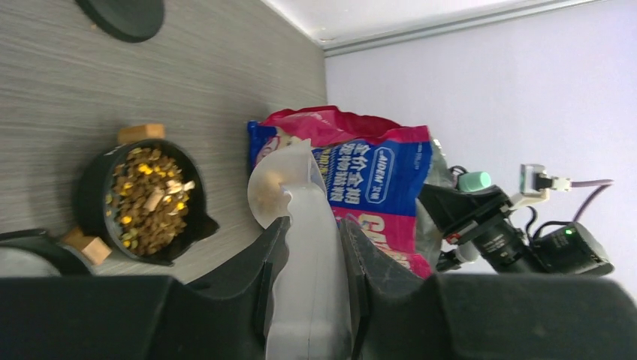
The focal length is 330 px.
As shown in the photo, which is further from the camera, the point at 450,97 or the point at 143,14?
the point at 450,97

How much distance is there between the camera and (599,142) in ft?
2.53

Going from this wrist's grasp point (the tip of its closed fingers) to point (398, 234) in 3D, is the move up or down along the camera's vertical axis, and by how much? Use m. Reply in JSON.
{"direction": "down", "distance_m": 0.045}

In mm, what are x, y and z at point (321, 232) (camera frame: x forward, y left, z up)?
(135, -1, -22)

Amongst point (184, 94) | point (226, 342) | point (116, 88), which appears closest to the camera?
point (226, 342)

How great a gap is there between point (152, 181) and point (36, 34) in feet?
0.52

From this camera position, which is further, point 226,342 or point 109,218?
point 109,218

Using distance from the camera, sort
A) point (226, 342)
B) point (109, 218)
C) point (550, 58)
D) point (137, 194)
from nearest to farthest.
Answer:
point (226, 342) → point (109, 218) → point (137, 194) → point (550, 58)

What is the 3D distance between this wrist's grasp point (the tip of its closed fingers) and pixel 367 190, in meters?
0.26

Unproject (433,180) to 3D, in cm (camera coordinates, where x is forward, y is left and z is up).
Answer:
(46.4, -16.4, 0.0)

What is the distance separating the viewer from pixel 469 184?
2.444 feet

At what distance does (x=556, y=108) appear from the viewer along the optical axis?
80.1 cm

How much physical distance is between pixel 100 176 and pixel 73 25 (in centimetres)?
15.4

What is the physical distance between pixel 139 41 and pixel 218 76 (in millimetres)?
143

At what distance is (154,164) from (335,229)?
27.8 centimetres

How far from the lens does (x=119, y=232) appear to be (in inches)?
12.21

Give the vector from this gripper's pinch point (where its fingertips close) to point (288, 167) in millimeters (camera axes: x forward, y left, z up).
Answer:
(42, 14, 26)

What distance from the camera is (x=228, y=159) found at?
0.52 m

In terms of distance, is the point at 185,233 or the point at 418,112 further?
the point at 418,112

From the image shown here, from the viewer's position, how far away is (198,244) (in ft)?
1.46

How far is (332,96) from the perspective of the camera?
1002 millimetres

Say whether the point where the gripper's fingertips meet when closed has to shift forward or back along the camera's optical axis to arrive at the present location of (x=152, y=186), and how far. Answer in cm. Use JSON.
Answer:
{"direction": "forward", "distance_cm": 18.4}

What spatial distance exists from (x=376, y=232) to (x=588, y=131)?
72.2 cm

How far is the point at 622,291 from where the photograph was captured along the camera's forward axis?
33 millimetres

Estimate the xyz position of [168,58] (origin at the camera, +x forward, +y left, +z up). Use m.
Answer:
(0.414, 0.193, 0.157)

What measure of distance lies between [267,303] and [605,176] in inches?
38.79

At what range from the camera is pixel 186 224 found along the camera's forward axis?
381mm
